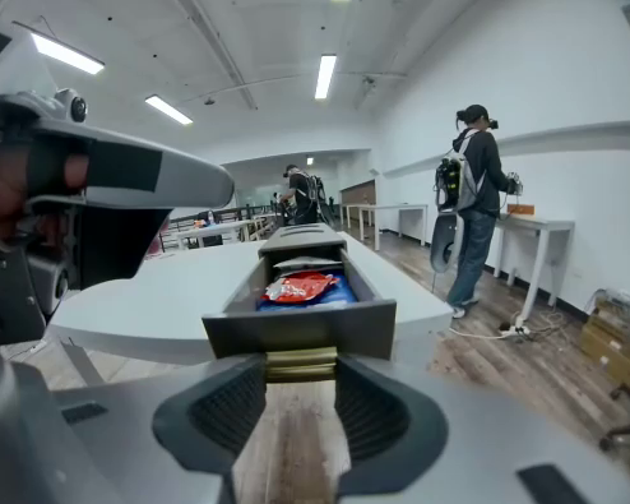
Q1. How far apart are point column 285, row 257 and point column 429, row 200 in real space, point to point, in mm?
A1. approx 3368 mm

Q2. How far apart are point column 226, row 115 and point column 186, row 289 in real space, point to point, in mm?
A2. approx 5084 mm

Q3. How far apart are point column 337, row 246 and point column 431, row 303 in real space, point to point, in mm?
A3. approx 132 mm

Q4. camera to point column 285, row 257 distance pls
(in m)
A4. I'd estimate 0.251 m.

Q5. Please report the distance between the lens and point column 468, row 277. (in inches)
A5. Its depth is about 47.1 in.

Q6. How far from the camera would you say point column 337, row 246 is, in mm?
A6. Depth: 250 mm.

